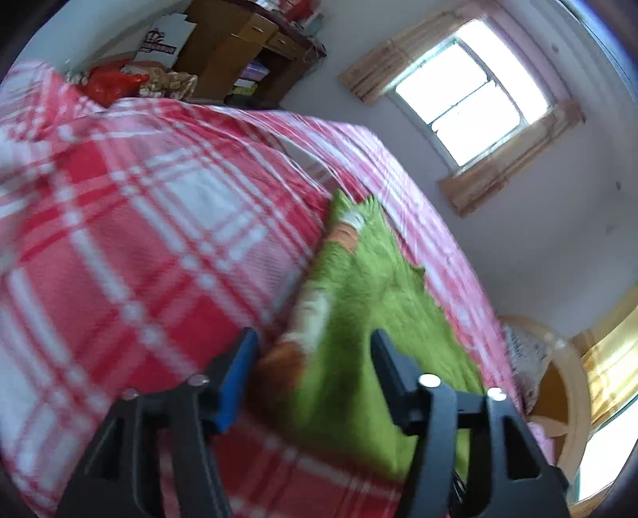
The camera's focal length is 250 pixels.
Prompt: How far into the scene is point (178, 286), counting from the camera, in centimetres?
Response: The depth is 11 cm.

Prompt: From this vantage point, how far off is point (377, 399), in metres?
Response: Approximately 0.13 m.

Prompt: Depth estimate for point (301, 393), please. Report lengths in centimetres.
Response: It's about 10 cm away.

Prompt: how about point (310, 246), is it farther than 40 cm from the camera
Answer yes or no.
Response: no

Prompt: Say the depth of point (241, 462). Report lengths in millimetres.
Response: Close to 86 mm.

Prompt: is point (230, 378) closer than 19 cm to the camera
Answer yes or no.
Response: yes

